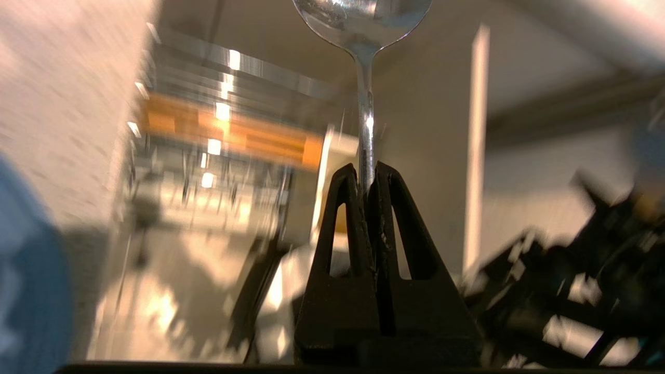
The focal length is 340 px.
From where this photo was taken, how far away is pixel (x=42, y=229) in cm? Estimated at 14.4cm.
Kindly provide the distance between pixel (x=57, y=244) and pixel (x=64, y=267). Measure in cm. Looks like 1.1cm.
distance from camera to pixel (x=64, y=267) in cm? Its depth is about 14.7cm.
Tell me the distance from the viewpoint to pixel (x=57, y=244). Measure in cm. Close to 14.6cm.
